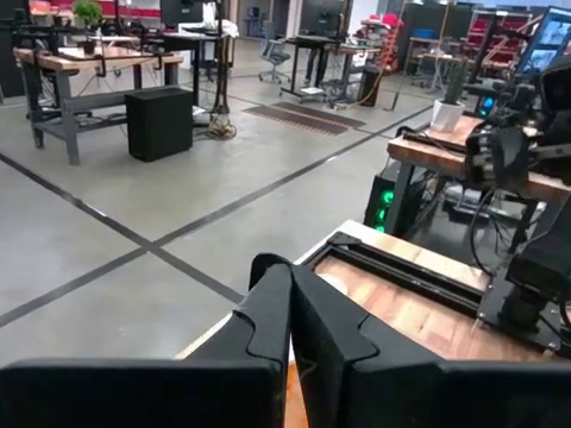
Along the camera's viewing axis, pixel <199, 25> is 444.4 cm out.
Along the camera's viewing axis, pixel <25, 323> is 169.7 cm out.
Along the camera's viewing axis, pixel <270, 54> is 608.1 cm out.
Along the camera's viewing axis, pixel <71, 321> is 174.5 cm out.
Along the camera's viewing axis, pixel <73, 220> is 253.1 cm out.
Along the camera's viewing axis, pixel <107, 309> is 184.3 cm out.
